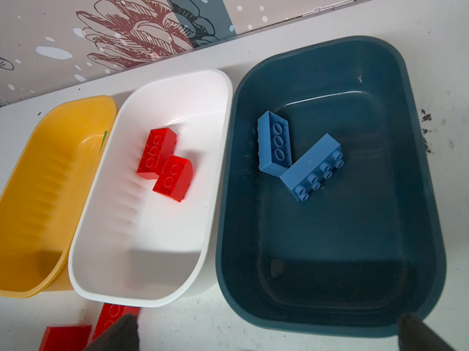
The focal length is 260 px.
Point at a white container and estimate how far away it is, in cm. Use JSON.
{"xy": [143, 248], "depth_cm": 32.0}
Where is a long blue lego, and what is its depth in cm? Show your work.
Pixel: (312, 168)
Endpoints: (290, 190), (340, 144)
Size in pixels = √((340 - 290)² + (190 - 144)²) = 68 px
Physical size ≈ 6.3 cm
Depth = focal length × physical size / size in pixels = 260 × 6.3 / 68 = 24.1 cm
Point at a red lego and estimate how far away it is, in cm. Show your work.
Pixel: (174, 179)
Endpoints: (167, 195), (184, 158)
Size in pixels = √((184 - 167)² + (195 - 158)²) = 41 px
Physical size ≈ 4.6 cm
Depth = focal length × physical size / size in pixels = 260 × 4.6 / 41 = 29.2 cm
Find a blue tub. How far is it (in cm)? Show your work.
Pixel: (328, 264)
Endpoints: (290, 52), (344, 335)
Size in pixels = √((344 - 290)² + (335 - 52)²) = 288 px
Physical size ≈ 24.4 cm
Depth = focal length × physical size / size in pixels = 260 × 24.4 / 288 = 22.0 cm
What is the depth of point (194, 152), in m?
0.351
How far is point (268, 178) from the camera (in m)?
0.297
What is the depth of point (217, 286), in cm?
27.5
